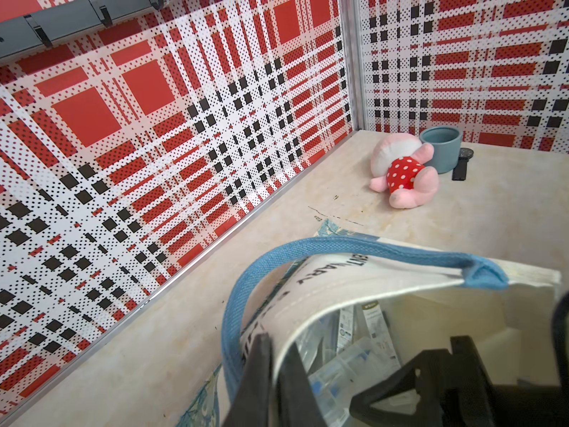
In the comparison between the spot at pixel (288, 52) and the spot at pixel (177, 405), the closer to the camera is the spot at pixel (177, 405).
In the comparison between the spot at pixel (65, 270) and the spot at pixel (554, 125), the closer to the camera is the spot at pixel (65, 270).
The distance from the camera to the spot at pixel (291, 82) is 0.643 m.
Looking through the camera, the spot at pixel (286, 188) is about 0.704 m away.
From the lens, the spot at pixel (413, 122) is about 0.736 m away.
As the crow flies, the spot at pixel (286, 188) to the spot at pixel (413, 122) is 0.422 m.
